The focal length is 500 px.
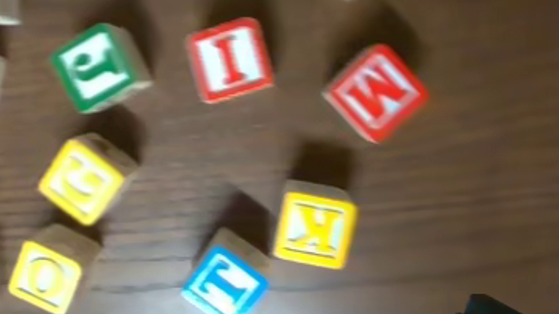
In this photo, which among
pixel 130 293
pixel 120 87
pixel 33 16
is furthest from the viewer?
pixel 130 293

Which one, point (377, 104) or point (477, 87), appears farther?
point (477, 87)

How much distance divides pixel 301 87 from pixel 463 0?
81mm

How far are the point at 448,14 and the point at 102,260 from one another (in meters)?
0.207

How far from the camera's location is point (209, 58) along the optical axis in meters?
0.211

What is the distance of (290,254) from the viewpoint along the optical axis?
0.223 meters

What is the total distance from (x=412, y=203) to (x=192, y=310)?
123 mm

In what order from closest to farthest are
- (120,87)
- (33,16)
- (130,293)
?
(120,87) → (33,16) → (130,293)

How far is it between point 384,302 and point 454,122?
9.4 cm

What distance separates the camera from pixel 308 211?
0.220m

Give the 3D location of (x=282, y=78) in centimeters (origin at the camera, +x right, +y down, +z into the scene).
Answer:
(0.1, -3.7, 24.2)

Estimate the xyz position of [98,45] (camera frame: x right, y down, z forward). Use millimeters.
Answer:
(-78, -48, 210)

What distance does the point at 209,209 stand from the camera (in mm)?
251

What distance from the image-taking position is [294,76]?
241 millimetres

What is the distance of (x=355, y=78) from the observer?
212 millimetres

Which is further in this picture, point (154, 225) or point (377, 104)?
point (154, 225)

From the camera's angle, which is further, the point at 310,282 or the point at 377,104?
the point at 310,282

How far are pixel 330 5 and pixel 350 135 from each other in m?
0.061

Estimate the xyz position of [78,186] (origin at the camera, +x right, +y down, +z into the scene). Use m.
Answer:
(-0.091, 0.013, 0.219)

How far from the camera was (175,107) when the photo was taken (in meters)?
0.244

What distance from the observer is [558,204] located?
25.0 centimetres

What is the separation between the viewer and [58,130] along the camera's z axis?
0.804 feet

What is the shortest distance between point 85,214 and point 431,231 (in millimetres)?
164
